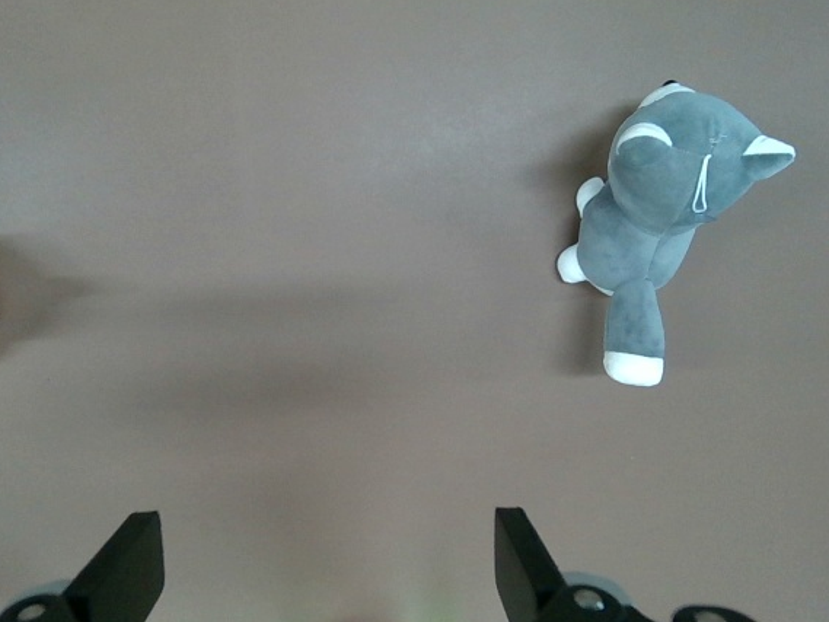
Query: What's the distance between the gripper's fingertips and the grey plush?
Result: Roughly 0.433 metres
